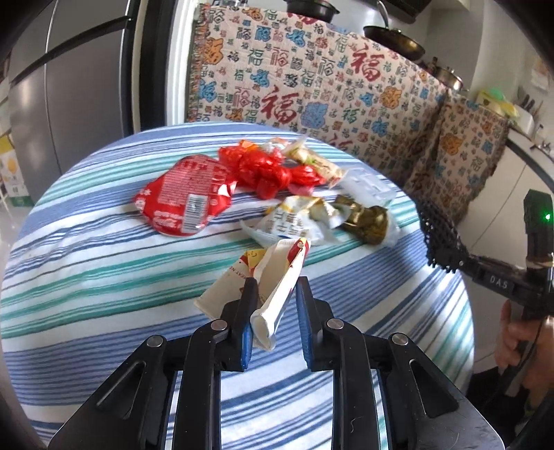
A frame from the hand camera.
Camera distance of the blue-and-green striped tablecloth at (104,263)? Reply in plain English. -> Looks like 151 mm.
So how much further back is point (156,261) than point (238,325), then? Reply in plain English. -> Estimated 92 mm.
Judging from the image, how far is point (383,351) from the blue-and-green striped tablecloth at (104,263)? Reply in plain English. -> roughly 219 mm
